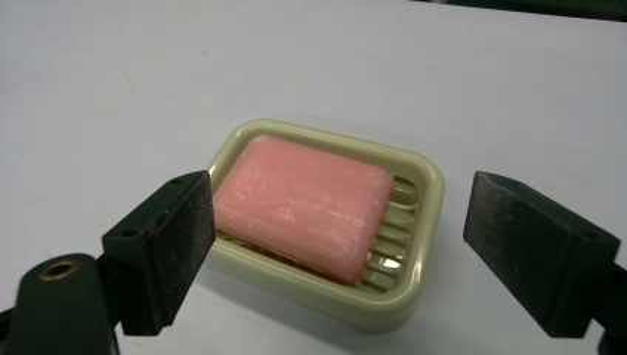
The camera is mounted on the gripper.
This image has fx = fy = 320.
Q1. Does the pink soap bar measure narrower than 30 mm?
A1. no

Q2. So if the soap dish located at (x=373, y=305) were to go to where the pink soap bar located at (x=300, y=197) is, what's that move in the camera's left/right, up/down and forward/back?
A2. 30 mm to the left, then 42 mm up, then 18 mm forward

